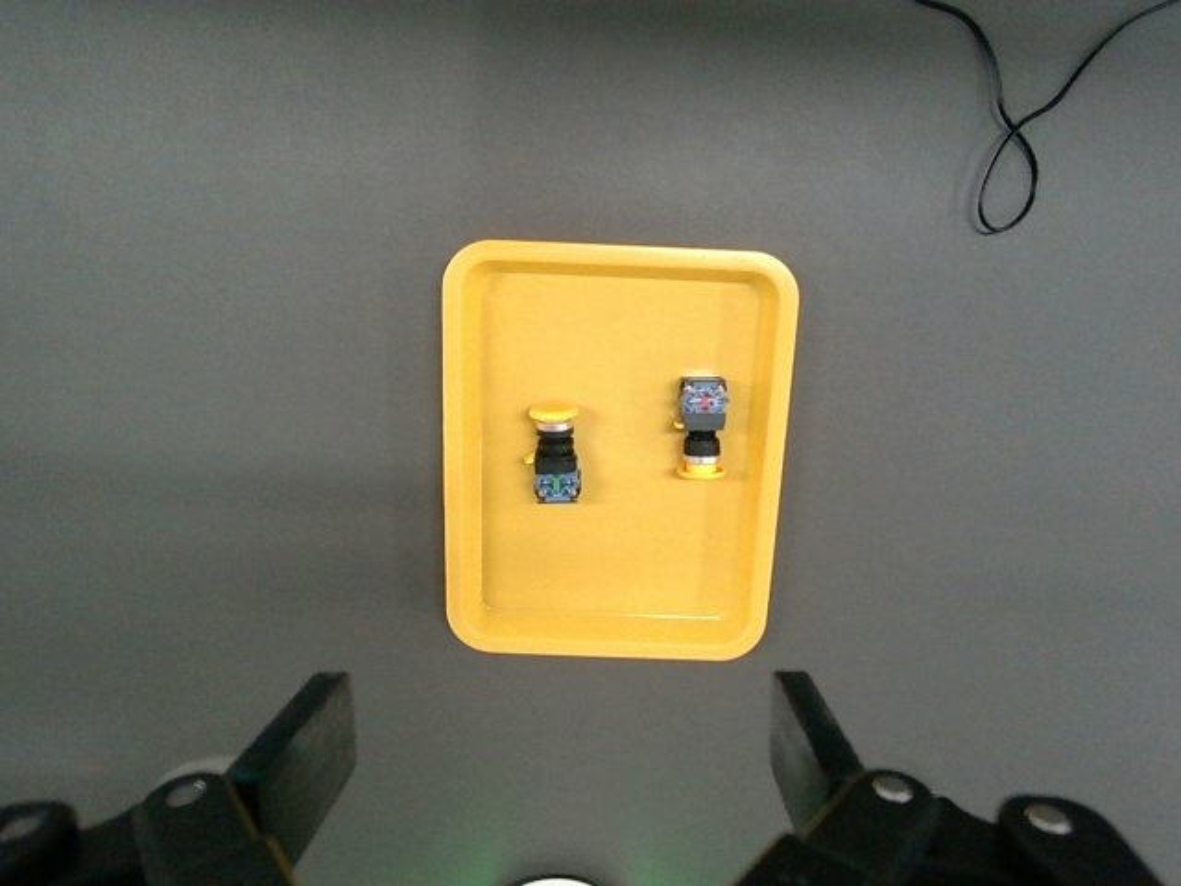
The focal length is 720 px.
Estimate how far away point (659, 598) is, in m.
0.62
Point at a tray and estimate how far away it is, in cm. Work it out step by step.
Location: (619, 556)
Opposite edges: (605, 655), (622, 246)
Span in the image = sqrt((622 - 605)**2 + (655 - 246)**2) = 409 px
True span ~ 33.3 cm
Depth = focal length * true span / span in the image = 720 * 33.3 / 409 = 58.6 cm
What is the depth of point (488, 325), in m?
0.56
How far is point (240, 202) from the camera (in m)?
0.55
